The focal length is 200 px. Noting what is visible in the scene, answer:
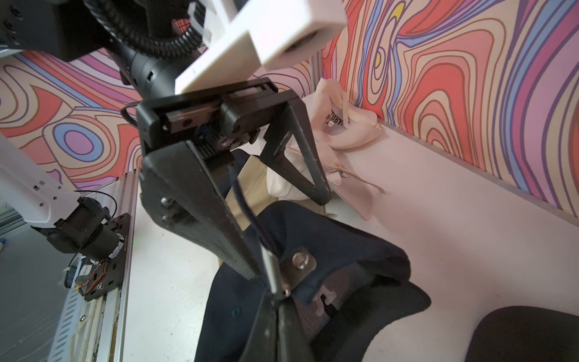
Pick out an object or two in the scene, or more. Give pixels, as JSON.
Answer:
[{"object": "metal buckle", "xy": [297, 266]}, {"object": "strap", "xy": [245, 206]}]

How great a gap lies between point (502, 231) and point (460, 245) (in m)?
0.072

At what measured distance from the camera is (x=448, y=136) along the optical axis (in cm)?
46.8

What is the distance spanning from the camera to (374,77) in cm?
58.4

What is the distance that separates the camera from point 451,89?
0.426 m

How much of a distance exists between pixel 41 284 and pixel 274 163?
0.632 meters

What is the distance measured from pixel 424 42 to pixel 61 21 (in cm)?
57.8

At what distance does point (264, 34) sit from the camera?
0.259 ft

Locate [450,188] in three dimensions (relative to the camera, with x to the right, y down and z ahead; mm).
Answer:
(339, 14, 402)

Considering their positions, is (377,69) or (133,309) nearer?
(133,309)

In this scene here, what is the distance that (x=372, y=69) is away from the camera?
0.581 metres

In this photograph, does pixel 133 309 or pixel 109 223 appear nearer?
pixel 133 309

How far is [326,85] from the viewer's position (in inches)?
21.23

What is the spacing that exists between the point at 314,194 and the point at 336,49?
2.168 feet

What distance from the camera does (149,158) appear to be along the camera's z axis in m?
0.096

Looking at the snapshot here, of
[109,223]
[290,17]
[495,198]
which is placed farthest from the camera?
[109,223]

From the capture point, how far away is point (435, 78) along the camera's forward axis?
17.52 inches

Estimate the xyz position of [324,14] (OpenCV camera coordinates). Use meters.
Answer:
(0.017, -0.058, 0.076)
